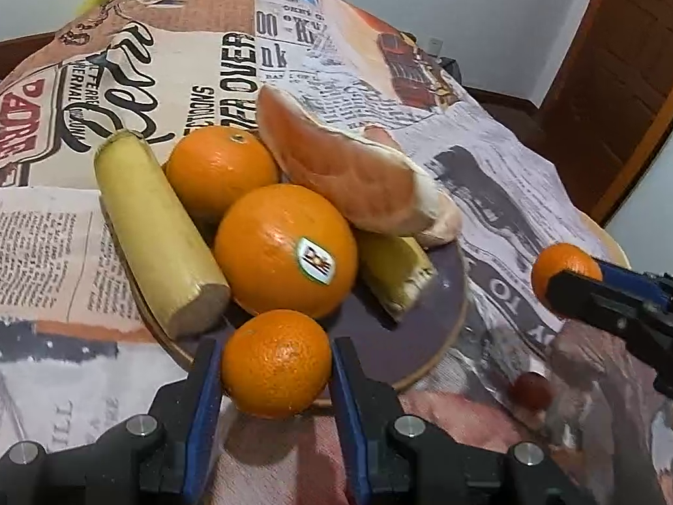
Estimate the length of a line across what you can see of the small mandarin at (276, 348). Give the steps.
Real size ~ 3.2 cm
Edge pixels: (276, 309), (276, 419)
Size in pixels = 419 - 309 = 110 px
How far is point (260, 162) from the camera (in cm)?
20.7
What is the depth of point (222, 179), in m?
0.198
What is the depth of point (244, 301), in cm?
17.2
